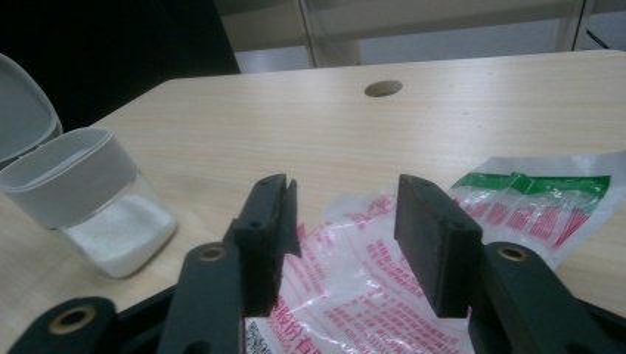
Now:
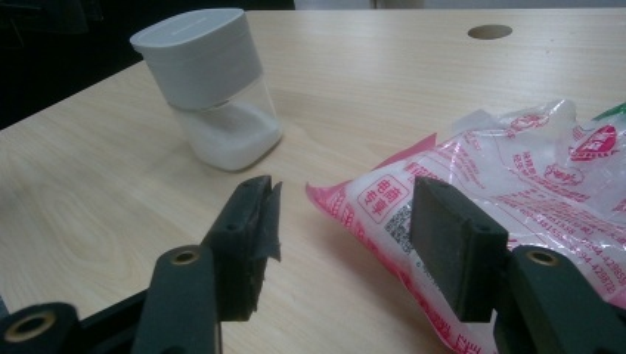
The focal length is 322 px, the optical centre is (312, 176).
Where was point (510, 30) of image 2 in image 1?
[401, 85]
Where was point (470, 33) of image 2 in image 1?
[366, 91]
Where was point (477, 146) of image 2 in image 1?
[329, 243]
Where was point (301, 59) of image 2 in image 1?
[212, 133]
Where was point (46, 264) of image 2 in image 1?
out of view
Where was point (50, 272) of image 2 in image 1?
out of view
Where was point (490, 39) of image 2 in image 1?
[384, 96]
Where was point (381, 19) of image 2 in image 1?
[291, 82]
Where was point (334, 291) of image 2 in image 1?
out of view
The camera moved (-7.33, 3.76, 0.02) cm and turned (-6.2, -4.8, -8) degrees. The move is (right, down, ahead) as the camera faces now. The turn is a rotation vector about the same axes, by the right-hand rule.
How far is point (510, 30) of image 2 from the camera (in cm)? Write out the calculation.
Match in image 1: (401, 85)
Lens distortion: small
Corrected for the turn = (401, 85) rotated by (6.2, 4.8, 8) degrees = (450, 59)
Disparity in x = 450 - 510 = -60 px
Pixels from centre = 450 - 312 = 138 px
Depth = (focal length * move right - pixels from centre * move ahead) / disparity = (322 * (-7.33) - 138 * 0.02) / (-60) = (-2360.26 - 2.76) / (-60) = -2363.02 / (-60) = 39.4 cm
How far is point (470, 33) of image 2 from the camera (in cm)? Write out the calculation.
Match in image 1: (366, 91)
Lens distortion: small
Corrected for the turn = (366, 91) rotated by (6.2, 4.8, 8) degrees = (411, 61)
Disparity in x = 411 - 470 = -59 px
Pixels from centre = 411 - 312 = 99 px
Depth = (focal length * move right - pixels from centre * move ahead) / disparity = (322 * (-7.33) - 99 * 0.02) / (-59) = (-2360.26 - 1.98) / (-59) = -2362.24 / (-59) = 40.0 cm
